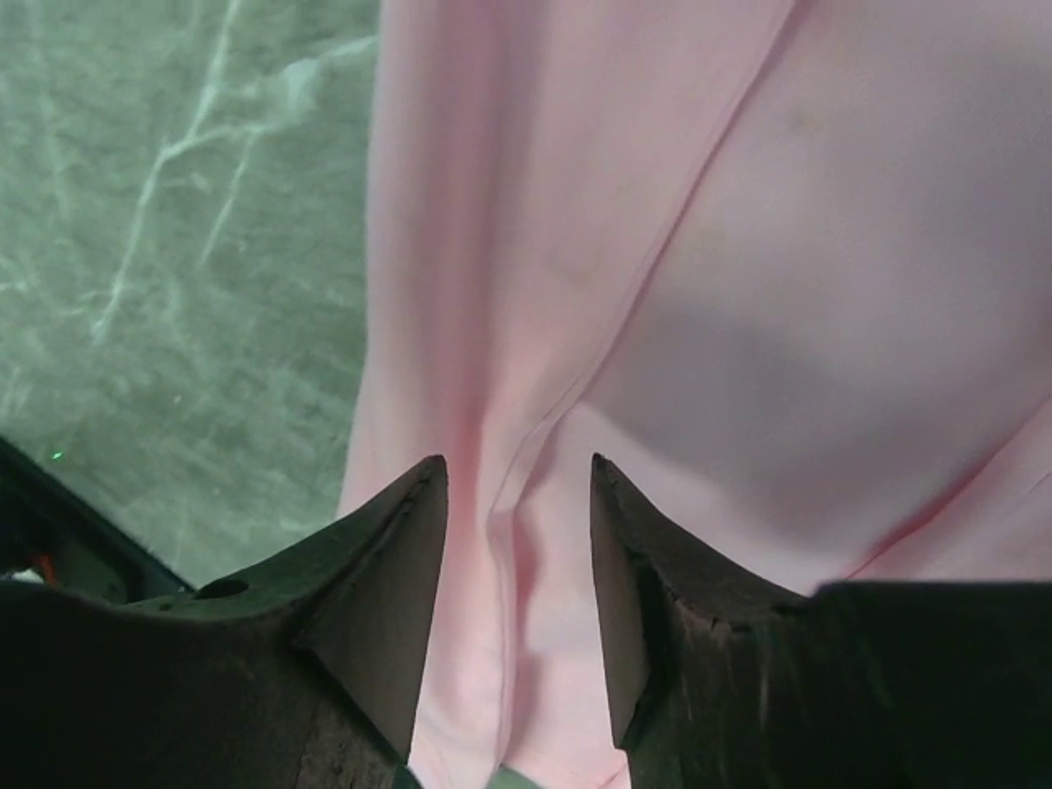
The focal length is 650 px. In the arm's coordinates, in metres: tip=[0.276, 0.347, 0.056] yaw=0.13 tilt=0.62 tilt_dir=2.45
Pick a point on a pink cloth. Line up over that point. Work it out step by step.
Pink cloth: at (819, 385)
Going straight down, the gripper lands at: (581, 406)
Gap right in the picture ~ 0.059 m
Gap up in the picture ~ 0.019 m
Picture right, in the arm's axes = (cos(yaw), sin(yaw)) = (cos(0.13), sin(0.13)) = (0.992, 0.130)
Picture up, in the arm's axes = (-sin(yaw), cos(yaw)) = (-0.130, 0.992)
Move = gap right * picture right + gap up * picture up = 0.059 * (0.992, 0.130) + 0.019 * (-0.130, 0.992) = (0.056, 0.027) m
Goal = tip + move = (0.276, 0.347) + (0.056, 0.027) = (0.332, 0.374) m
Distance to move = sqrt(0.056**2 + 0.027**2) = 0.062 m
Already lined up (within 0.02 m)? 0.062 >= 0.02, so no
